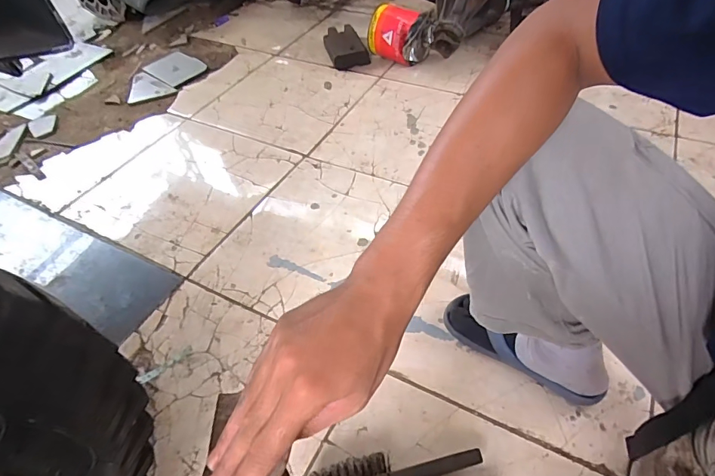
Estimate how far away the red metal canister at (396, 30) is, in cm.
134.1
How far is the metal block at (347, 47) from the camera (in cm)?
142.1
